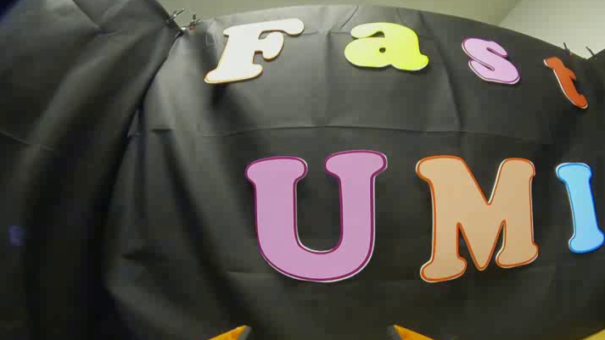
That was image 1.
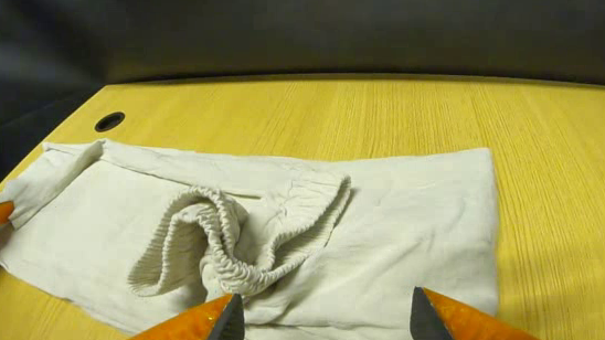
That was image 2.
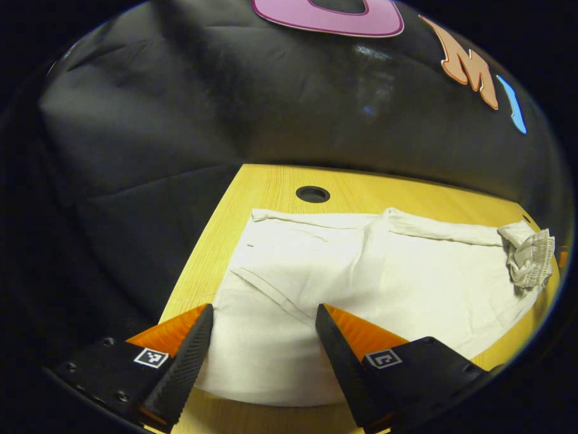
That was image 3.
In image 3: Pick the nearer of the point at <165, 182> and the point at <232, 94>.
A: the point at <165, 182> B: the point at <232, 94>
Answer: B
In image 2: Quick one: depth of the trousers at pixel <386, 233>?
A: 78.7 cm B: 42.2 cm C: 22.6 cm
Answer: C
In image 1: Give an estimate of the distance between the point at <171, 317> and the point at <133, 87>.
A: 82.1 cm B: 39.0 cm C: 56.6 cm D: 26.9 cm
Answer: A
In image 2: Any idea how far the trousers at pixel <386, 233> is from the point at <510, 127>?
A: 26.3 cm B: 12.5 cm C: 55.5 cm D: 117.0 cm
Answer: A
